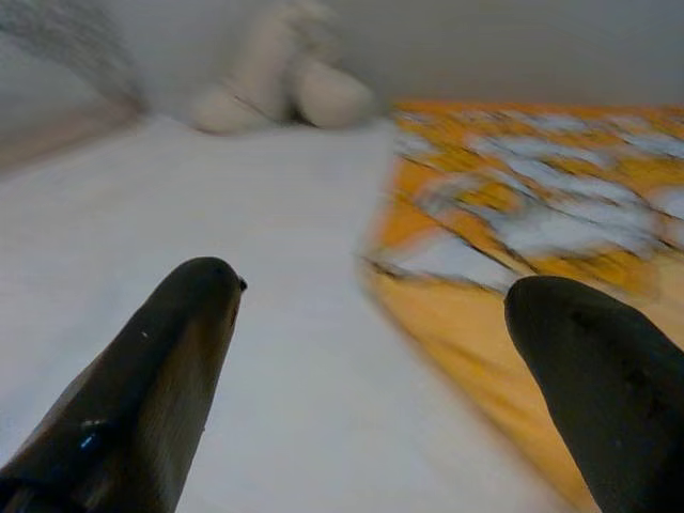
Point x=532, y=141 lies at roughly 86.5 centimetres from the camera.
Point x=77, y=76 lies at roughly 106.7 centimetres from the camera.
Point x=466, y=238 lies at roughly 50.7 centimetres from the camera.
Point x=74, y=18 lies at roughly 108.4 centimetres from the camera.
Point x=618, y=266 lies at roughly 45.6 centimetres from the camera.
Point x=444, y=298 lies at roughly 40.1 centimetres from the camera.
